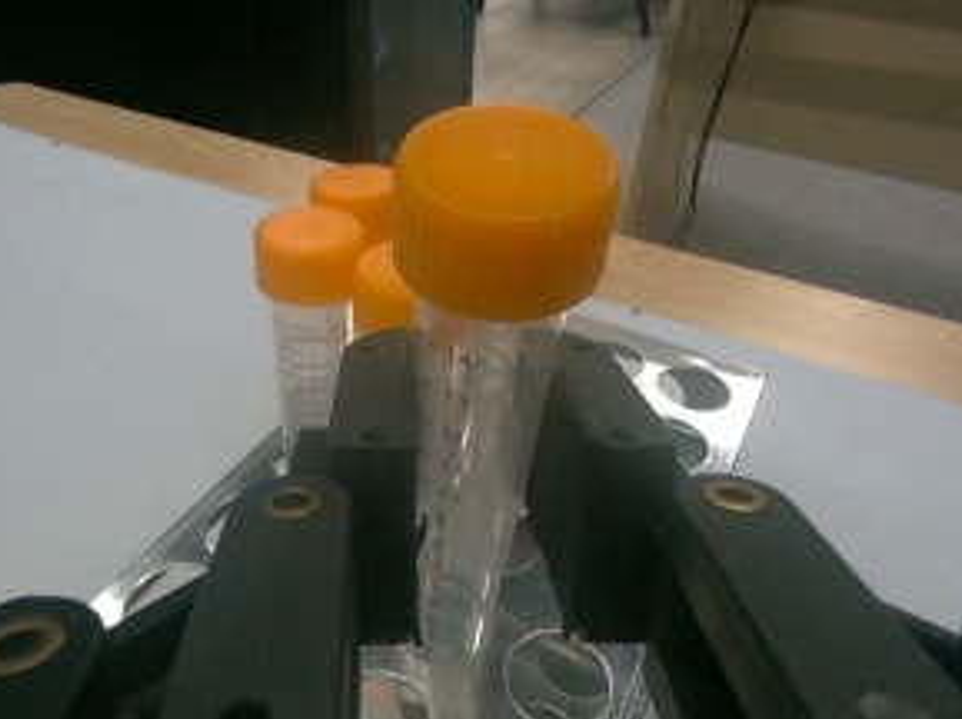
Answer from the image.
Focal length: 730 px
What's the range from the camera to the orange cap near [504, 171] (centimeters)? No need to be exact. 6 cm
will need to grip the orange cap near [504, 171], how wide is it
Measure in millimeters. 19 mm
